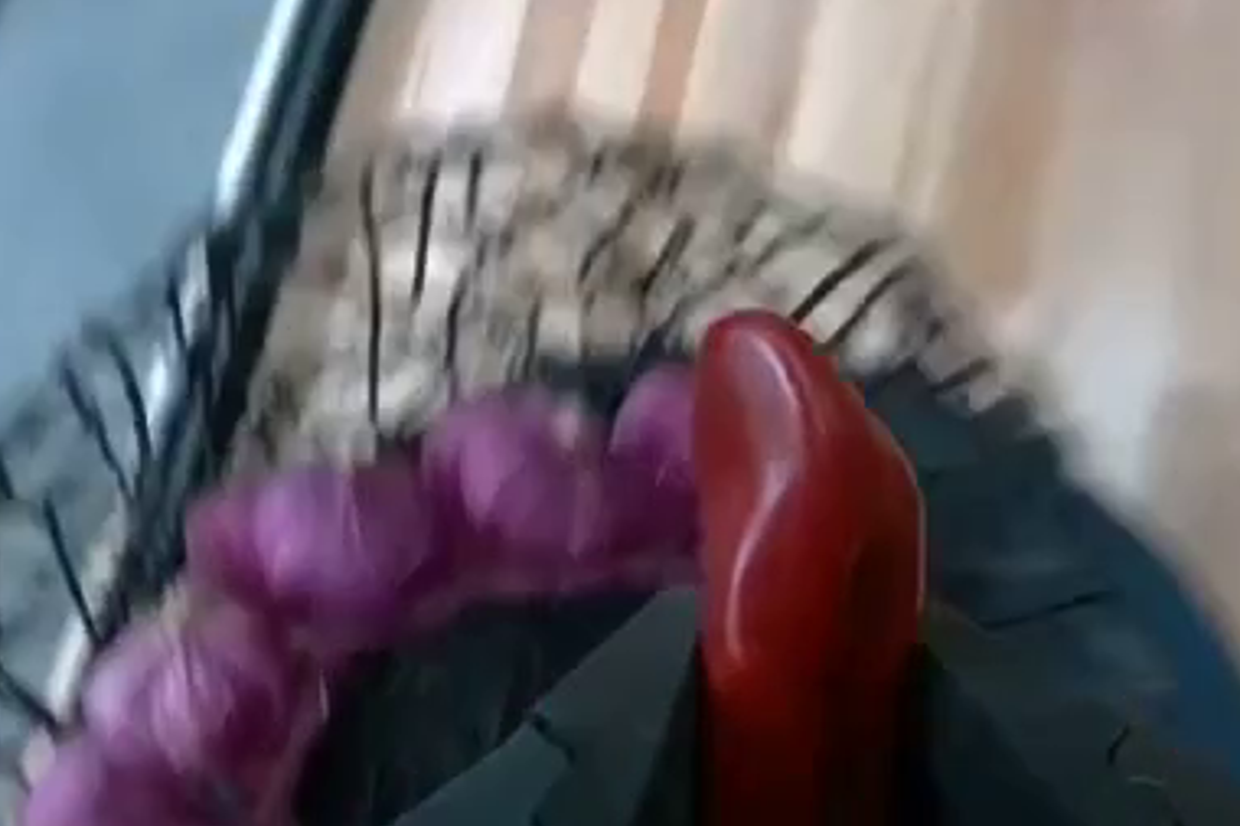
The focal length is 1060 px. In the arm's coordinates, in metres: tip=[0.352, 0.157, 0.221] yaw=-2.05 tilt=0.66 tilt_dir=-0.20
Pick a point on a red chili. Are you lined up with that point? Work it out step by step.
Red chili: pixel (804, 566)
Going straight down, the gripper lands at: (812, 640)
Offset right in the picture ≈ 0.004 m
Offset up in the picture ≈ 0.003 m
Picture right, in the arm's axes = (cos(yaw), sin(yaw)) = (cos(-2.05), sin(-2.05)) = (-0.461, -0.887)
Picture up, in the arm's axes = (-sin(yaw), cos(yaw)) = (0.887, -0.461)
Move = offset right × picture right + offset up × picture up = 0.004 × (-0.461, -0.887) + 0.003 × (0.887, -0.461) = (0.001, -0.005) m
Goal = tip + move = (0.352, 0.157) + (0.001, -0.005) = (0.353, 0.152) m
Distance to move = √(0.001² + (-0.005)²) = 0.005 m
Lined up (within 0.02 m)? 0.005 < 0.02, so yes
